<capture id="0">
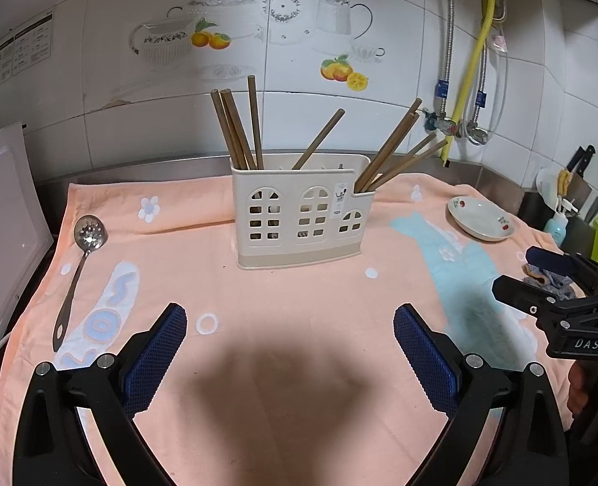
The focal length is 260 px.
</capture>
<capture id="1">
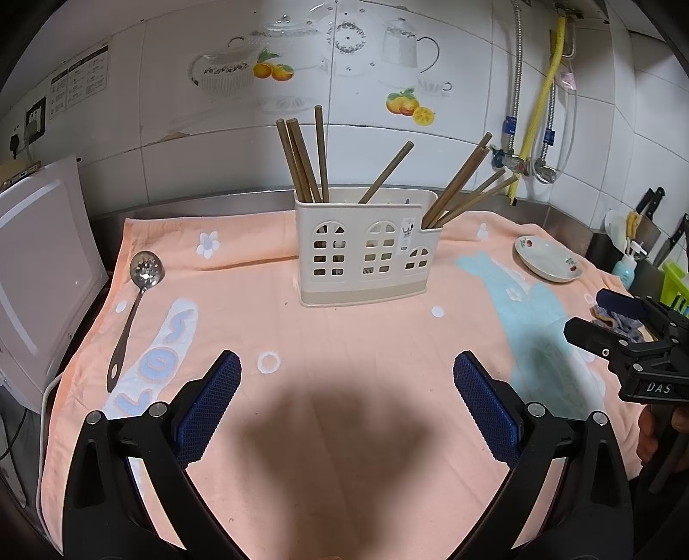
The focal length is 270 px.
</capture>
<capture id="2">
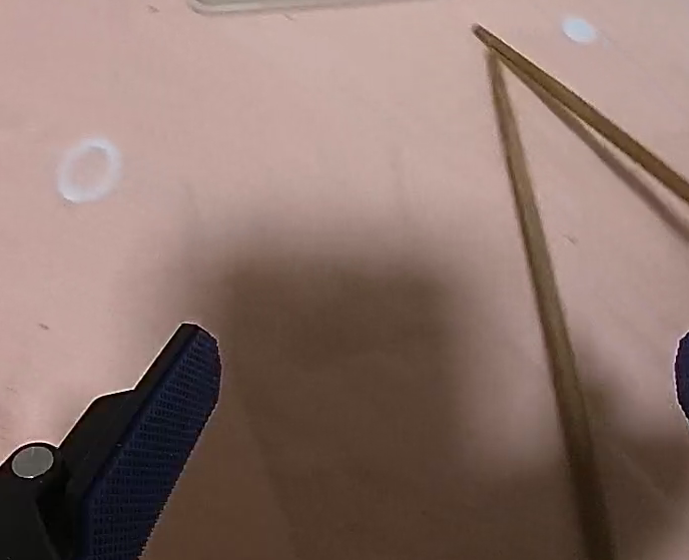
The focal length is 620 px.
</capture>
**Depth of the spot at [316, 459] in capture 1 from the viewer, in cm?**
18.5

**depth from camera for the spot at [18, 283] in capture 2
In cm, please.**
18.4

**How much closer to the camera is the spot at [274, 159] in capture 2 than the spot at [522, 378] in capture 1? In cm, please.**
4.1

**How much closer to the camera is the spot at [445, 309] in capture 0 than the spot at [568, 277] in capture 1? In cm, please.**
12.4

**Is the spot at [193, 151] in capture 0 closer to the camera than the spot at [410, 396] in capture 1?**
No

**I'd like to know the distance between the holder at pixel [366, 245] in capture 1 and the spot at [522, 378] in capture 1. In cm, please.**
25.7

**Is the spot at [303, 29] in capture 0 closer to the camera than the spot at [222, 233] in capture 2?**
No

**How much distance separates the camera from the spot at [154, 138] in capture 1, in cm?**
30.7

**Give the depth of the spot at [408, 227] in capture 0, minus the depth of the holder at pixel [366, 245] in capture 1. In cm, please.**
17.0

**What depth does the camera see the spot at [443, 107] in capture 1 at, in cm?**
40.0

